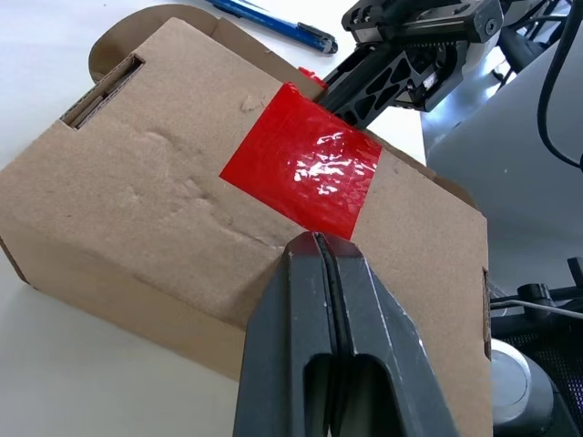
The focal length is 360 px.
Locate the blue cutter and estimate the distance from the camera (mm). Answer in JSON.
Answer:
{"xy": [268, 16], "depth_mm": 303}

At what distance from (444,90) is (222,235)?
0.472ft

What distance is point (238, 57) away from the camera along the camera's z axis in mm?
133

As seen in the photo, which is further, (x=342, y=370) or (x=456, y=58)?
(x=456, y=58)

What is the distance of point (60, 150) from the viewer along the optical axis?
0.301ft

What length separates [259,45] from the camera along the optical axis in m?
0.164

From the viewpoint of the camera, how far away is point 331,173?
0.124 metres

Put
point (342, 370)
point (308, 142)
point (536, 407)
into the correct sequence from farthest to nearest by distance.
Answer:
point (536, 407) → point (308, 142) → point (342, 370)

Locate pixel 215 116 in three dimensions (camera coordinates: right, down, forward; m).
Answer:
(-0.024, -0.034, 0.116)

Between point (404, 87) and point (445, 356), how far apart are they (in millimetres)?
125

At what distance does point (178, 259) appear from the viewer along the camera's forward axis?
91mm

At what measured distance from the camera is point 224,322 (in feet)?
0.296

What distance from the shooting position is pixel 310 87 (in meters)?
0.171

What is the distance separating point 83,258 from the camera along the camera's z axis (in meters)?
0.085

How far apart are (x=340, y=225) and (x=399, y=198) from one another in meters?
0.031

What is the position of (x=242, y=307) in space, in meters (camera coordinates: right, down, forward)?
(-0.012, 0.023, 0.092)

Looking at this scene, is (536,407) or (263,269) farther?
(536,407)
